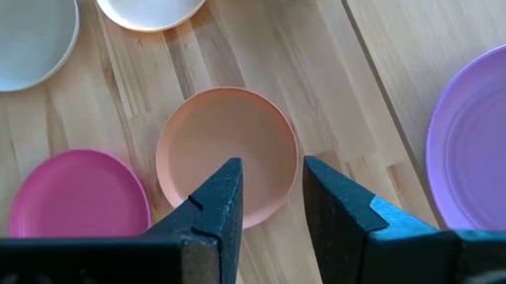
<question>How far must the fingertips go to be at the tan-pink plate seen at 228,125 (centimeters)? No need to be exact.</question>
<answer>33</answer>
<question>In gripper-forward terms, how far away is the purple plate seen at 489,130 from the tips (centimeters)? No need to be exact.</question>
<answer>15</answer>
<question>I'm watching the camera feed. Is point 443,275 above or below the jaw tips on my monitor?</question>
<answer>below</answer>
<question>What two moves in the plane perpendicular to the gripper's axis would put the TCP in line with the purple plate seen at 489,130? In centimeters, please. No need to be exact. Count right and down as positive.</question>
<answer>+19, +5</answer>
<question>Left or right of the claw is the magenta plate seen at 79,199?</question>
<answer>left</answer>
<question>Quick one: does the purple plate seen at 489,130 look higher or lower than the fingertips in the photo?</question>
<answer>higher</answer>
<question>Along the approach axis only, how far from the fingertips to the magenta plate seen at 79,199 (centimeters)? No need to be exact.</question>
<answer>28</answer>
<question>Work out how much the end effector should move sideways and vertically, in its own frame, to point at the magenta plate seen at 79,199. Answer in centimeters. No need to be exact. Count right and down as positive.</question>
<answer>-24, +21</answer>
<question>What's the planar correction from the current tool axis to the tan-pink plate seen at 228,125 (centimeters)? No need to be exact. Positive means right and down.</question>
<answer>-3, +11</answer>
